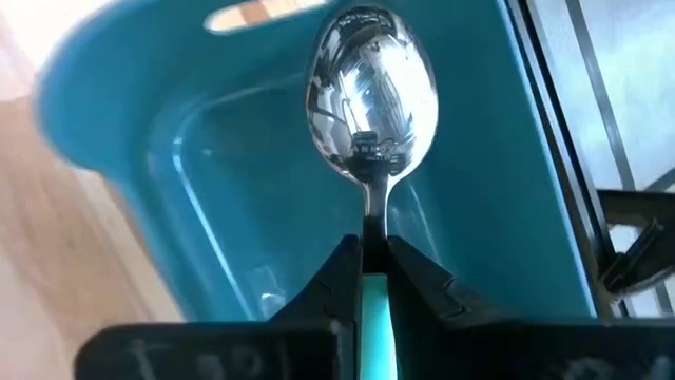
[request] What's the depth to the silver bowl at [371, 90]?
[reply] 9.4 centimetres
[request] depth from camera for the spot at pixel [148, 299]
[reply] 15.6 centimetres
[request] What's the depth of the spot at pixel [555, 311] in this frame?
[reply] 16.2 centimetres
